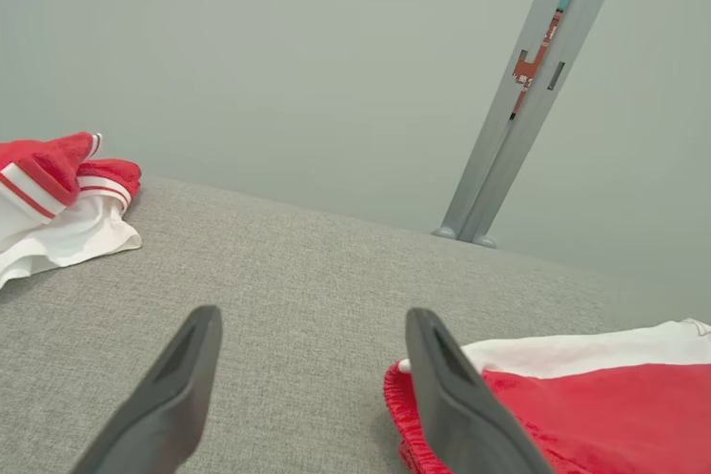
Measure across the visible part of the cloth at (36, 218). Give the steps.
Real span ≈ 6.5 cm
Edge pixels: (14, 162), (56, 267)
Span in the image = √((56 − 14)² + (267 − 162)²) = 113 px
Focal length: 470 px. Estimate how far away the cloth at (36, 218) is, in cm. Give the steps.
Depth = focal length × real span / span in the image = 470 × 6.5 / 113 = 27.0 cm
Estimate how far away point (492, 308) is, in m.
0.331
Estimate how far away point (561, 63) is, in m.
0.581
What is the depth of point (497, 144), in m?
0.649
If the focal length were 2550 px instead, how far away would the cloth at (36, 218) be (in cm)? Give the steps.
Depth = focal length × real span / span in the image = 2550 × 6.5 / 113 = 146.7 cm
